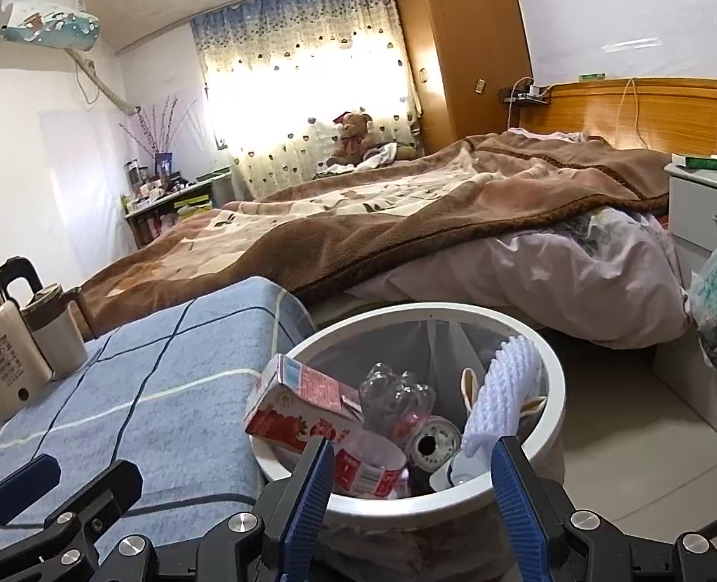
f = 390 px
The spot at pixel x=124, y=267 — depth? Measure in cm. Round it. Close to 115 cm.
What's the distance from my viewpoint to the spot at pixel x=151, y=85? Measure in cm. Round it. Approximately 243 cm.
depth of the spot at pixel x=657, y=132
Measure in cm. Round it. 97 cm from the camera.
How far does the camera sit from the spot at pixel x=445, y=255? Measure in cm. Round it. The camera is 71 cm from the spot at pixel x=445, y=255.
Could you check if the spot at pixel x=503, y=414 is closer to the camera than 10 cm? No
